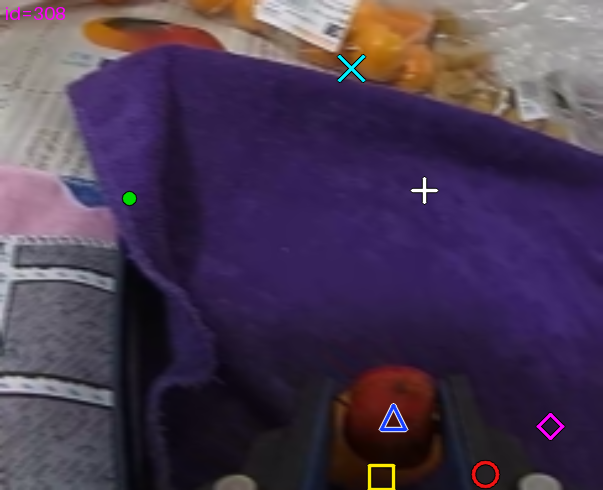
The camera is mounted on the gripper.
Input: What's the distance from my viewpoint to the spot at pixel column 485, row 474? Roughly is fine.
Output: 77 mm
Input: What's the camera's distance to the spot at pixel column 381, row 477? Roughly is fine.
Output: 123 mm
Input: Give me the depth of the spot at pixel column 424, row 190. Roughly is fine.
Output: 244 mm
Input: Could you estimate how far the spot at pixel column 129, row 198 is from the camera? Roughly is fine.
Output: 140 mm
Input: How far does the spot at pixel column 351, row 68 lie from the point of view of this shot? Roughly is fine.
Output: 293 mm
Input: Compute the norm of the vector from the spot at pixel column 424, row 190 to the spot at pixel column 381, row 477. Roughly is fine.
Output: 154 mm
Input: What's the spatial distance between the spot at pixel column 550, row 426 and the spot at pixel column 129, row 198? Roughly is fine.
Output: 171 mm
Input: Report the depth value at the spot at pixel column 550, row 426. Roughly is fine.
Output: 176 mm
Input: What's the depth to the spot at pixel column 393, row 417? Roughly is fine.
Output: 109 mm
